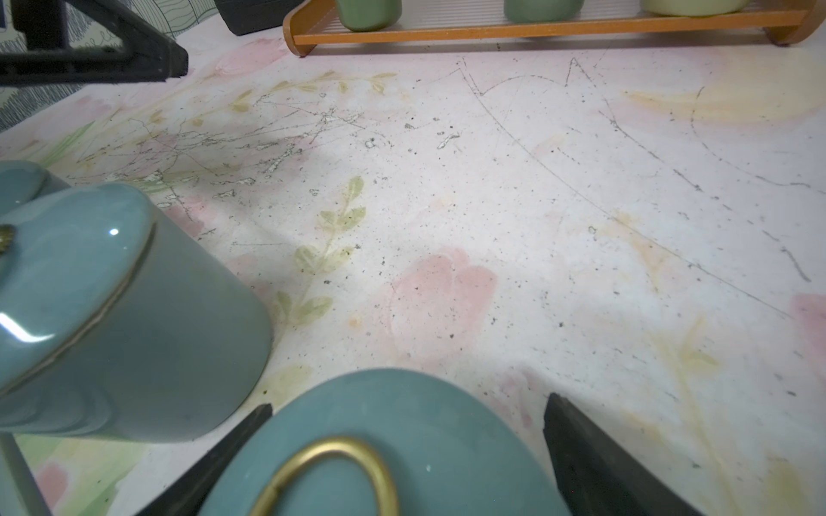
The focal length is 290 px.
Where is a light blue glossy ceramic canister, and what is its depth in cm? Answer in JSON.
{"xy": [136, 332], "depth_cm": 9.3}
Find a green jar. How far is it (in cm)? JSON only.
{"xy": [359, 22], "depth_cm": 31.8}
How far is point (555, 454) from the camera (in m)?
0.089
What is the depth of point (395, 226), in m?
0.195
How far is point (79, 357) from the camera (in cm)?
8.2
